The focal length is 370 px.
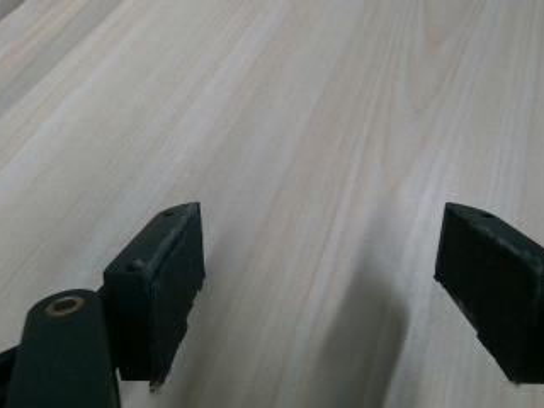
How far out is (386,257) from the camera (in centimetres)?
12.0

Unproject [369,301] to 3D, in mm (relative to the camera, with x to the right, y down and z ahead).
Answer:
(31, 30, 113)

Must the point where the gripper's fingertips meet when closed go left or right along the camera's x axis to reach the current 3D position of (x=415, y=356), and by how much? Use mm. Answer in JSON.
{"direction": "right", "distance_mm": 28}

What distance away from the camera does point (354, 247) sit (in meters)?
0.121

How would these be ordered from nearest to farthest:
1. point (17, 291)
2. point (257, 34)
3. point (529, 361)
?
point (529, 361), point (17, 291), point (257, 34)

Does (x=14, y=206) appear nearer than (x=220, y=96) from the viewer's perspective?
Yes

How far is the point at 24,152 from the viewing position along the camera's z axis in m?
0.123

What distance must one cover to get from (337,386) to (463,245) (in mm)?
53

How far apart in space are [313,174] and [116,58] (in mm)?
88

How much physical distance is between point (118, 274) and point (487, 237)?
0.241 ft

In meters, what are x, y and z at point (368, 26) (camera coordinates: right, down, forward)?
(0.044, -0.081, 0.166)

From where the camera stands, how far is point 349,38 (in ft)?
0.529

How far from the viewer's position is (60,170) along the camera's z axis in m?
0.122

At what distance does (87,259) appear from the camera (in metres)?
0.111

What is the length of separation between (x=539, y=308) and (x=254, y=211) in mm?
82

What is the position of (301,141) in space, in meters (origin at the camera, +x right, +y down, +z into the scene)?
(0.011, -0.023, 0.136)

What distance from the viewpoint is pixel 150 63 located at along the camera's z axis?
144 mm

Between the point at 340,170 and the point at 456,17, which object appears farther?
the point at 456,17

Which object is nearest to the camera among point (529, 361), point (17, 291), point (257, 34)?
point (529, 361)

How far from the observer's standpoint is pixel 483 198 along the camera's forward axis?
13.3 centimetres

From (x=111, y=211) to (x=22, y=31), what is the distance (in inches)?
3.35

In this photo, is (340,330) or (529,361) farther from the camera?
(340,330)

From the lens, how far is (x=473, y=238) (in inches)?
3.18

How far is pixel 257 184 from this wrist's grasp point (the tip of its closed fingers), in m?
0.028

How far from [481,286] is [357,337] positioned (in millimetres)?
43

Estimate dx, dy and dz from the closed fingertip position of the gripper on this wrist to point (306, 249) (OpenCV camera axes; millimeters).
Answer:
(-4, 7, 6)

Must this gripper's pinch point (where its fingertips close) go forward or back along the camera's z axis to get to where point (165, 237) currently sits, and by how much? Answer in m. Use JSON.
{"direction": "back", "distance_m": 0.038}
